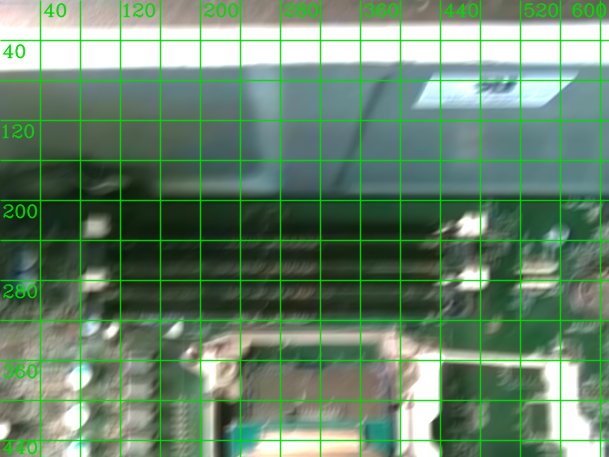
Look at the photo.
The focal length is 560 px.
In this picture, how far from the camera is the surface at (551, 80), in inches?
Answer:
4.8
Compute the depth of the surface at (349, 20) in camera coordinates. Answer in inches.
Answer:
3.3
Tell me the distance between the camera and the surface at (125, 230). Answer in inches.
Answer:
8.9
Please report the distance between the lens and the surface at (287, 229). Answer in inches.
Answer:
8.9
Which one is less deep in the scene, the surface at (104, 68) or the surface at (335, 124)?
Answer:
surface at (104, 68)
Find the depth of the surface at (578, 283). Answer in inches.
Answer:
8.9
